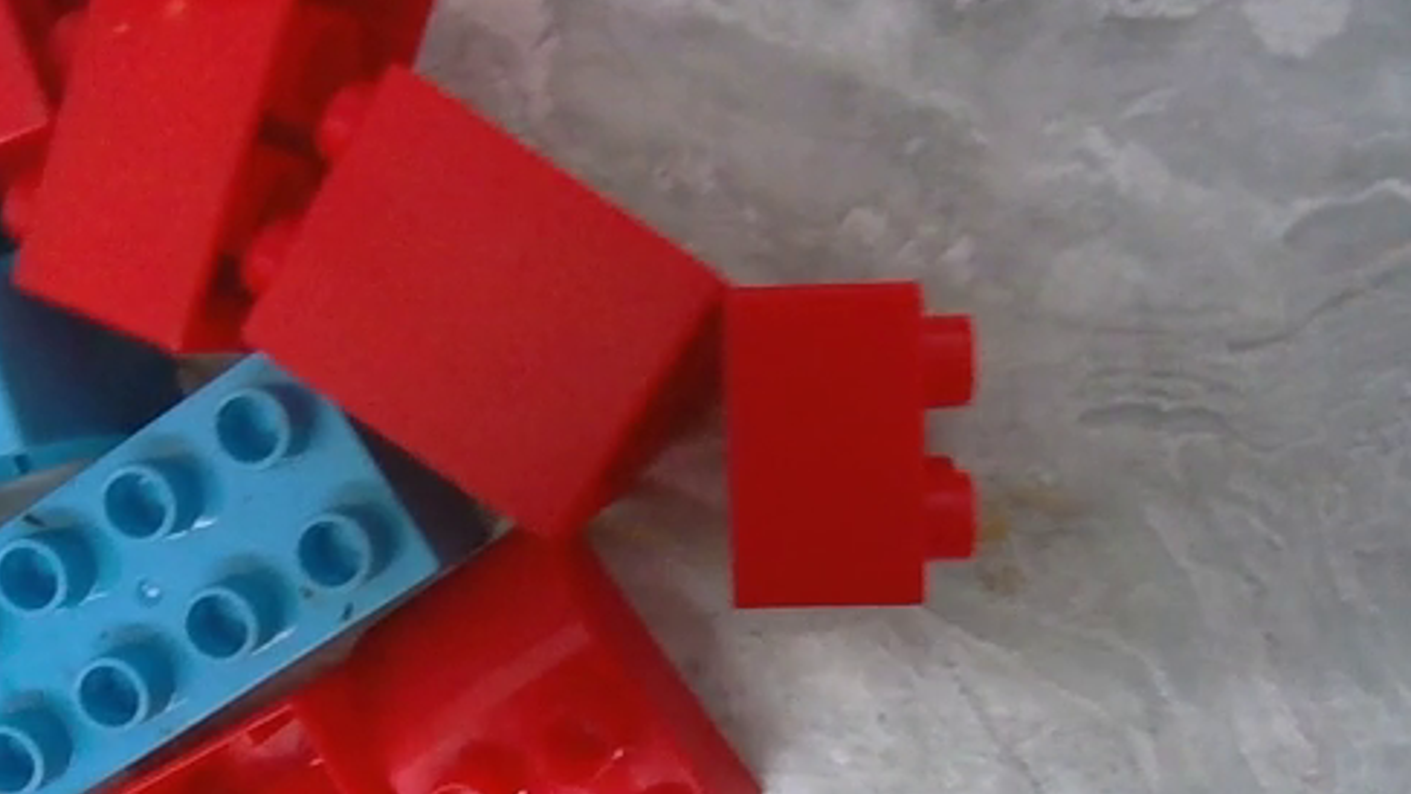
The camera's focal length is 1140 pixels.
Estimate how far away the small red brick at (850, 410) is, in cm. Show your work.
Real size ≈ 3.1 cm
Endpoints: (847, 286), (855, 605)
Apparent size = sqrt((855 - 847)^2 + (605 - 286)^2) = 319 px
Depth = focal length * real size / apparent size = 1140 * 3.1 / 319 = 11.1 cm
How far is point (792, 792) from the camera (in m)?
0.15
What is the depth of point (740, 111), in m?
0.14
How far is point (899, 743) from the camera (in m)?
0.15
